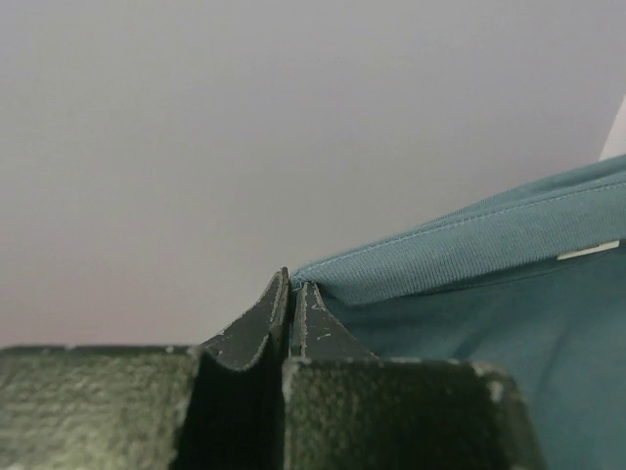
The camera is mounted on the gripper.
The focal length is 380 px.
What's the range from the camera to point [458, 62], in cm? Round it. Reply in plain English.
Along the camera's viewing axis, point [458, 62] is 49 centimetres out.

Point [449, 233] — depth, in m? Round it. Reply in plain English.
From where the picture was taken, point [449, 233] is about 0.13 metres away.

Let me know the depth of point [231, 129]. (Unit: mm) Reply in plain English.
The camera is separated from point [231, 129] by 405 millimetres.

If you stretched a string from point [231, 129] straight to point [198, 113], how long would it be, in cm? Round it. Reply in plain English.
Point [231, 129] and point [198, 113] sit about 4 centimetres from each other.

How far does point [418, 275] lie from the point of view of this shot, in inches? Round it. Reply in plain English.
Looking through the camera, point [418, 275] is about 5 inches away.

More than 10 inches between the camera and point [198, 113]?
Yes

